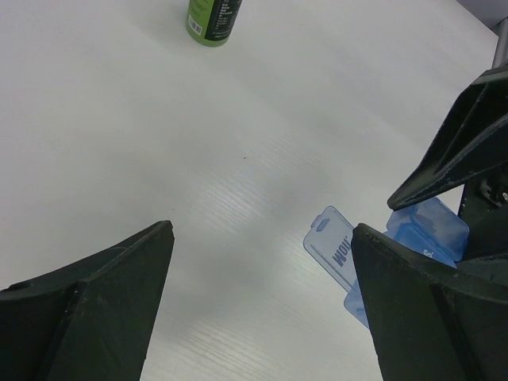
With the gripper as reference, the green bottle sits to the left.
